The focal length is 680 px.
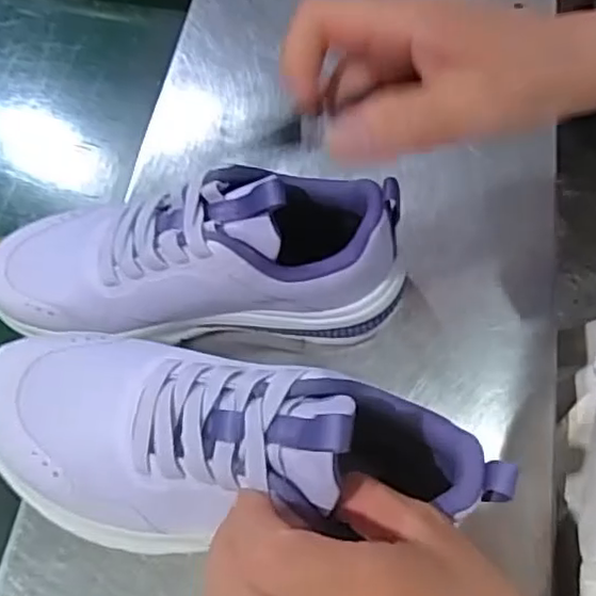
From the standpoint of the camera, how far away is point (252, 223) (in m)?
0.313

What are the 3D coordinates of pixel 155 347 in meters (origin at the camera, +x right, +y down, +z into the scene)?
(-0.062, 0.021, 0.307)

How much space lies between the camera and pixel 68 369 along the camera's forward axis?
30.1 centimetres

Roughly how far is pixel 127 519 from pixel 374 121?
0.193 metres

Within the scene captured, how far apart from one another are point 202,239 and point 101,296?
0.068 m

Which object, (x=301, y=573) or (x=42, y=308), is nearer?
(x=301, y=573)

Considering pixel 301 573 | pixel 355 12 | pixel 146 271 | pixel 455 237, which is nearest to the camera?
pixel 301 573

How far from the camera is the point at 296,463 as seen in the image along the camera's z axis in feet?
0.839

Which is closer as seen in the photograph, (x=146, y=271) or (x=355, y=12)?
(x=355, y=12)

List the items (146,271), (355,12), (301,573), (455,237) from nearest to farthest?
(301,573) < (355,12) < (146,271) < (455,237)

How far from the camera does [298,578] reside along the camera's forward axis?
214mm

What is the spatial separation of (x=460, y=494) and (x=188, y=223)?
168mm

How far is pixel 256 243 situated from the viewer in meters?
0.318

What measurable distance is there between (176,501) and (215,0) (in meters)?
0.370

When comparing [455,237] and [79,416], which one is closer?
[79,416]

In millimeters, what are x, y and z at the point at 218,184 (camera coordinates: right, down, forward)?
(-37, -54, 323)

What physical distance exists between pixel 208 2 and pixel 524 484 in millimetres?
396

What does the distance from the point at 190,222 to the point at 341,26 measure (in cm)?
11.8

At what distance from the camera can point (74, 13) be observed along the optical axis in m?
0.535

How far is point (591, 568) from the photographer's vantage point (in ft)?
0.974

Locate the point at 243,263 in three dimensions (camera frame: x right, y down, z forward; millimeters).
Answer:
(-25, -16, 314)

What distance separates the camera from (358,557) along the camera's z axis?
0.221m

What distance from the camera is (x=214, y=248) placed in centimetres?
30.8
